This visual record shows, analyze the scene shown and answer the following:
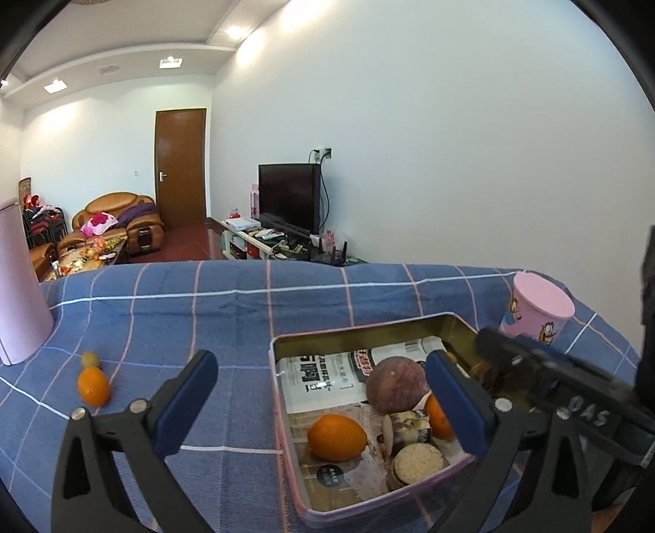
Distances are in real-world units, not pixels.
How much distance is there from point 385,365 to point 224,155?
3536 millimetres

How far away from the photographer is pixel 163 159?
3061mm

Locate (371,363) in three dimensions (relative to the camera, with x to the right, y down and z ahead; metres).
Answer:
(0.051, 0.083, 0.236)

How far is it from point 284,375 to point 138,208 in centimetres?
355.1

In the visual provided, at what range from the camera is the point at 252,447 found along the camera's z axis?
0.151m

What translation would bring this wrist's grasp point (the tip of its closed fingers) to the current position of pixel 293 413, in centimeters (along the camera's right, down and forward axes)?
(-2.2, 7.3, 5.4)

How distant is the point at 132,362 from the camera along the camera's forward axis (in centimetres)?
20.5

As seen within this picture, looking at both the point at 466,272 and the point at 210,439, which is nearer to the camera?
the point at 210,439

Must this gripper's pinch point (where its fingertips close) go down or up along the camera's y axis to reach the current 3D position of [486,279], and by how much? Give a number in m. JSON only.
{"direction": "up", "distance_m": 0.037}

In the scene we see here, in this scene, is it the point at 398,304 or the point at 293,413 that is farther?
the point at 398,304

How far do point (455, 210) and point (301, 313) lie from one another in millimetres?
966

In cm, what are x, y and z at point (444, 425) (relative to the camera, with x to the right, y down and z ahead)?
(9.0, 10.4, 14.3)

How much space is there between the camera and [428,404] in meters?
0.161

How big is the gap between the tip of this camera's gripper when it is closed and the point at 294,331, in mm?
140

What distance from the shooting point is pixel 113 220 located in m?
2.317

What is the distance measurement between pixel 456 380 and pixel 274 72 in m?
2.572

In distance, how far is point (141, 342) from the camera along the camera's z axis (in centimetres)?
22.9

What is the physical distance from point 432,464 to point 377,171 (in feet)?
4.364

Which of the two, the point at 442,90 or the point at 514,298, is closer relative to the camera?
the point at 514,298

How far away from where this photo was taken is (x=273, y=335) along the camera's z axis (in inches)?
10.28

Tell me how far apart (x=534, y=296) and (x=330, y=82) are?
5.602 ft

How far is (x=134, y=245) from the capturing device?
7.824ft

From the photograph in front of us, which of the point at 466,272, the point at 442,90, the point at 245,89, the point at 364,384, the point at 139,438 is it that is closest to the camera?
the point at 139,438

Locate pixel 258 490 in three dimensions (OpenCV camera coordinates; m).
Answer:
(-0.041, 0.139, 0.119)

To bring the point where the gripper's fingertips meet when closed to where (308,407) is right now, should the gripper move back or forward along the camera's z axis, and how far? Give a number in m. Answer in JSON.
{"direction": "forward", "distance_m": 0.060}

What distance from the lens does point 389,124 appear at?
3.524ft

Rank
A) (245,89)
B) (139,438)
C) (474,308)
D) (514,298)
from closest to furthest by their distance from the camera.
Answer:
(139,438) < (514,298) < (474,308) < (245,89)
